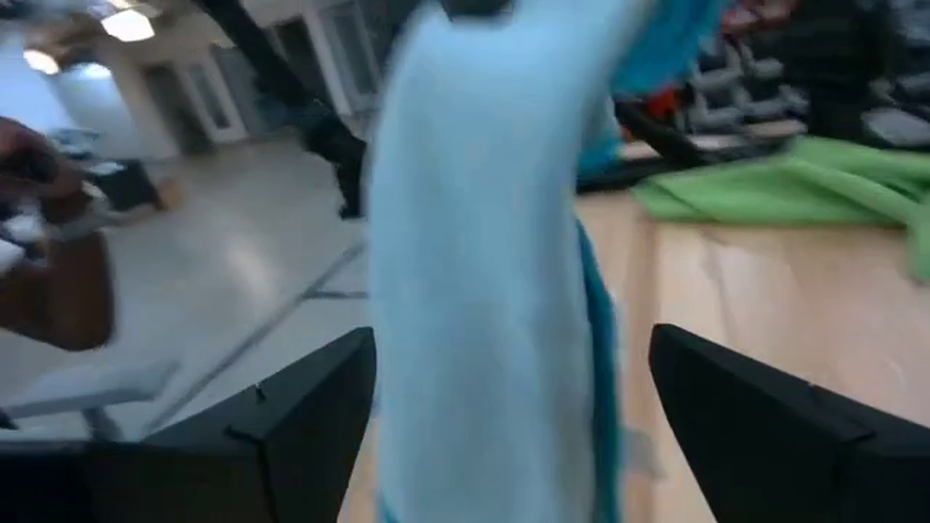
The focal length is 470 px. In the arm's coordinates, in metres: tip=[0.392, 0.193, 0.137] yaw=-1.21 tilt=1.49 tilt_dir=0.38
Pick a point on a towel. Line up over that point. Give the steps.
Towel: pixel (837, 182)
Spot straight below the gripper: below the image
Offset right in the image ≈ 0.270 m
Offset up in the image ≈ 0.277 m
Image right, in the arm's axes = (cos(yaw), sin(yaw)) = (cos(-1.21), sin(-1.21)) = (0.353, -0.936)
Image up, in the arm's axes = (-sin(yaw), cos(yaw)) = (0.936, 0.353)
Move = offset right × image right + offset up × image up = 0.270 × (0.353, -0.936) + 0.277 × (0.936, 0.353) = (0.355, -0.155) m
Target = tip + move = (0.392, 0.193) + (0.355, -0.155) = (0.747, 0.038) m
Length of the move = √(0.355² + (-0.155)²) = 0.387 m
Already lined up (within 0.02 m)? 0.387 ≥ 0.02, so no
